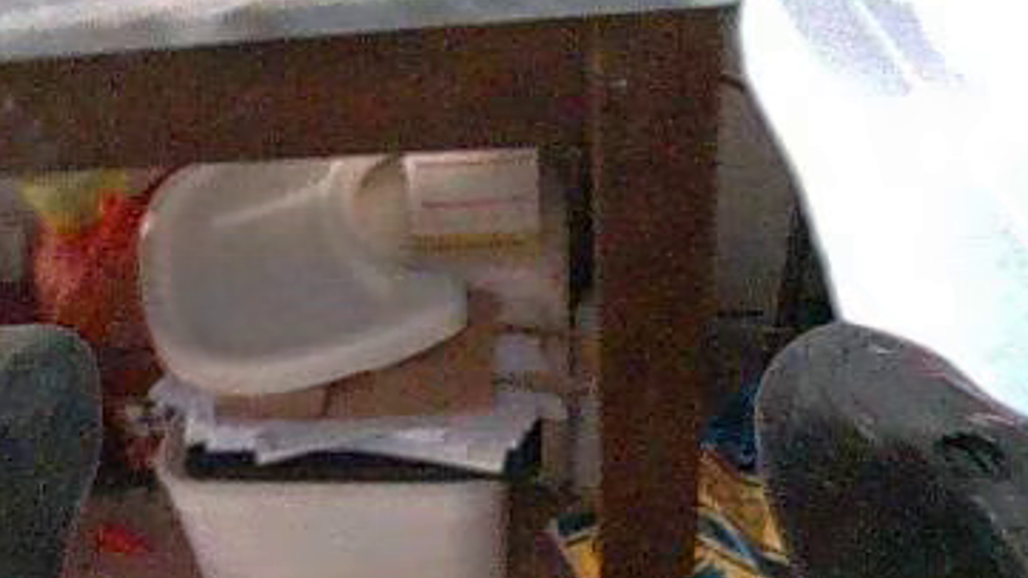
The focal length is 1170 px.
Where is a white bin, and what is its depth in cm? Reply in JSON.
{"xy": [300, 553], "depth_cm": 109.7}
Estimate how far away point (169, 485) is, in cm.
108.2
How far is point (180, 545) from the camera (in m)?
1.293
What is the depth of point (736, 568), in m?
0.947
